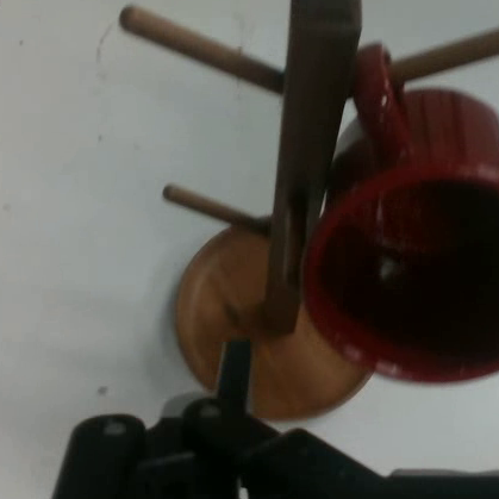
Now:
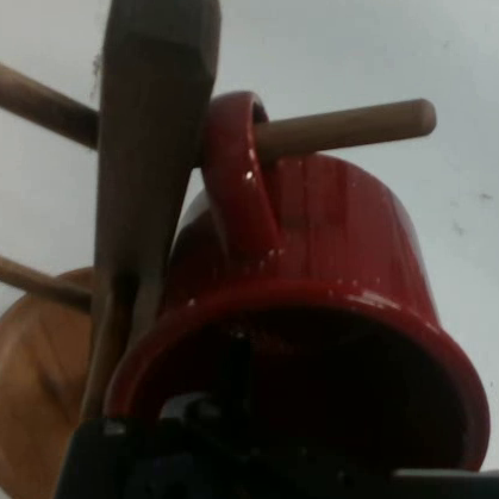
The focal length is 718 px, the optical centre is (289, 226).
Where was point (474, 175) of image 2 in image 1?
out of view
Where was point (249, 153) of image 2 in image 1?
[384, 82]
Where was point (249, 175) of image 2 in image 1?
[385, 98]
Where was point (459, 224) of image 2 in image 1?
out of view
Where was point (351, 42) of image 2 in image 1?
[456, 5]
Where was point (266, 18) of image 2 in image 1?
out of view
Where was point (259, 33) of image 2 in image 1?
[371, 10]
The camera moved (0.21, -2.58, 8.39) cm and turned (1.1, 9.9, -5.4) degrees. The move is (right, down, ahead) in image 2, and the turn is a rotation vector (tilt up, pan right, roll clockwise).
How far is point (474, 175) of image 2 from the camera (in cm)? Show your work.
Match in image 1: out of view, so can't triangulate
Estimated depth ≈ 56.9 cm
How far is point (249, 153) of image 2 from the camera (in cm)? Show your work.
Match in image 1: (384, 82)
Lens distortion: small
Without the rotation = (384, 82) rotated by (-1.1, -9.9, 5.4) degrees = (272, 101)
Shift in y = 101 - 153 = -52 px
Pixels from centre = 101 - 226 = -125 px
Depth = (focal length · move down - pixels from centre · move ahead) / shift = (718 · (-2.58) - (-125) · 8.39) / (-52) = (-1852.44 - (-1048.75)) / (-52) = -803.69 / (-52) = 15.5 cm
